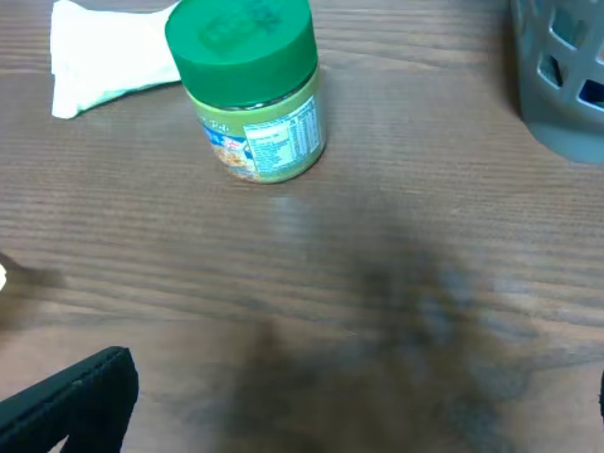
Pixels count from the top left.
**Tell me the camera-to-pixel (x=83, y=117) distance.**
Roughly 0.288 m

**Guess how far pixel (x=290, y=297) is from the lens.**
Roughly 0.201 m

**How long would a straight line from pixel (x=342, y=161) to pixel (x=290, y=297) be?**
Roughly 0.088 m

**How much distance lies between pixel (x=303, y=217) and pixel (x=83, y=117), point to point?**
Roughly 0.177 m

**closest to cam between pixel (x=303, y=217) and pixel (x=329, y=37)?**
Pixel (x=303, y=217)

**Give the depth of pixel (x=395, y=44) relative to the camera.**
Roughly 0.290 m

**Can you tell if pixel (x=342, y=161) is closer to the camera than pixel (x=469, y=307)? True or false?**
False

